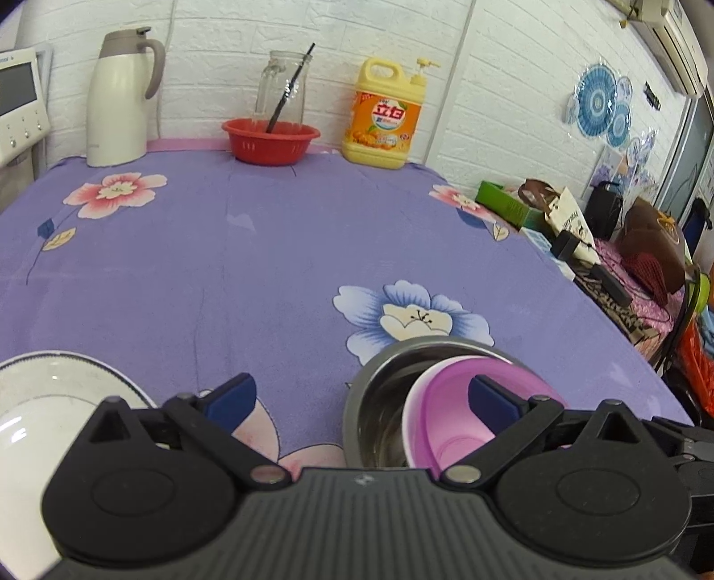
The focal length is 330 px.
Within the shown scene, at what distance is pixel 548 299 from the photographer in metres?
0.383

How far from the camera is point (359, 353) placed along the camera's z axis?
0.240 m

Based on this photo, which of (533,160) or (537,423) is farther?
(533,160)

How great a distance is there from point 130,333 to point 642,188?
6.947 ft

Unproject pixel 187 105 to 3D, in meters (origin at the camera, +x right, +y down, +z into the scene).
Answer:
(-0.374, -0.396, 0.530)

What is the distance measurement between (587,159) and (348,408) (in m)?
1.396

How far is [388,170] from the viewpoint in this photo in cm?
66.7

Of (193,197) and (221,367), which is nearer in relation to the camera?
(221,367)

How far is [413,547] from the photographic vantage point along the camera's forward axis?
4.1cm

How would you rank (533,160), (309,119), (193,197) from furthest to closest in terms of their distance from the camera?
1. (533,160)
2. (309,119)
3. (193,197)

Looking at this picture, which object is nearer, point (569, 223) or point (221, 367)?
point (221, 367)

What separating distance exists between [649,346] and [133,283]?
1039 millimetres

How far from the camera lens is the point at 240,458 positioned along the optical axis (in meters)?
0.063

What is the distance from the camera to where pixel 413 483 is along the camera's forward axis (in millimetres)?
57

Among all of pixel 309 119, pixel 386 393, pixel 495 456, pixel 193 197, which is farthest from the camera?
pixel 309 119

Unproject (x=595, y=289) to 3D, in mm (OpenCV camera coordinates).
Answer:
(550, -17, 672)

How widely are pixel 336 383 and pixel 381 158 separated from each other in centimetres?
56.8

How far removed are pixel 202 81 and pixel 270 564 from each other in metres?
0.748

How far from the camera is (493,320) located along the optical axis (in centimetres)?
31.6

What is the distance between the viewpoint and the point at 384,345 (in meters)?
0.253

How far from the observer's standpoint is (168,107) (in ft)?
1.687

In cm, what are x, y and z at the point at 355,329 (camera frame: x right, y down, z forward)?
(-1.0, 2.5, 26.0)
